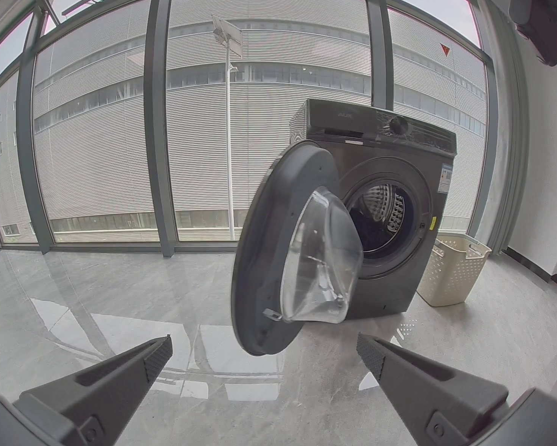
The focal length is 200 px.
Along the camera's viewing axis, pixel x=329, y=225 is 32 centimeters out.
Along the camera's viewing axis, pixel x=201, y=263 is 123 centimeters out.
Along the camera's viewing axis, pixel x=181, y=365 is 54 centimeters out.
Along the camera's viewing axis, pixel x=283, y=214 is 25 centimeters out.
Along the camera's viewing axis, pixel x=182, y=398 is 42 centimeters out.
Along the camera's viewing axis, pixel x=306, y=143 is 32 centimeters out.
